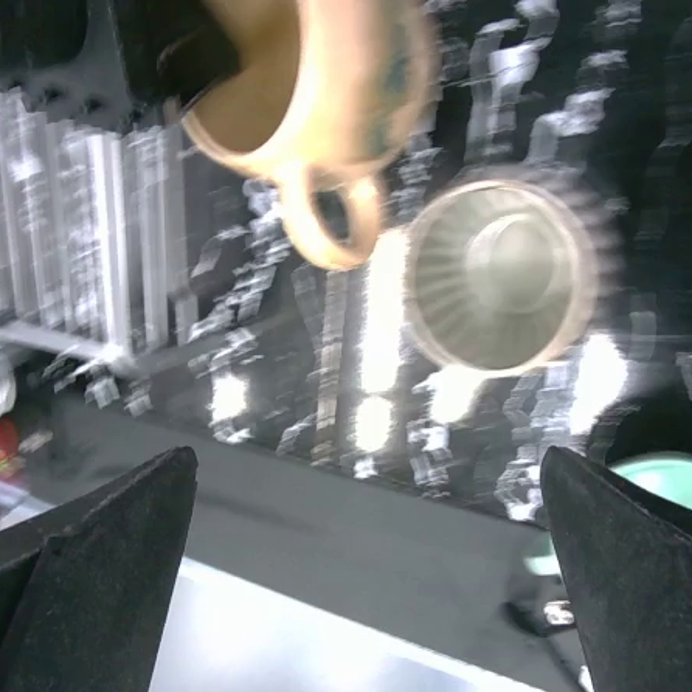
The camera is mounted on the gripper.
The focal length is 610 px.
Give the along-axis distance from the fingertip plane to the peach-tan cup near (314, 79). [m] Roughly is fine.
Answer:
0.14
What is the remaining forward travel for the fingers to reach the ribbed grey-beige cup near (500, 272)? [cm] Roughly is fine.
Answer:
18
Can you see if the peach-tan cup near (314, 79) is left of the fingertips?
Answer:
yes
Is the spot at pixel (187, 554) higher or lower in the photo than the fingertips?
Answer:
lower
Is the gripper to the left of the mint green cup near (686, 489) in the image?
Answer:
yes
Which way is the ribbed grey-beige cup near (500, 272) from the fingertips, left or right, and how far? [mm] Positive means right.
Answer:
73
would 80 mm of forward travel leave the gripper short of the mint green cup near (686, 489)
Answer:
no
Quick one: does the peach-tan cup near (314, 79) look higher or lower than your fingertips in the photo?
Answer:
higher
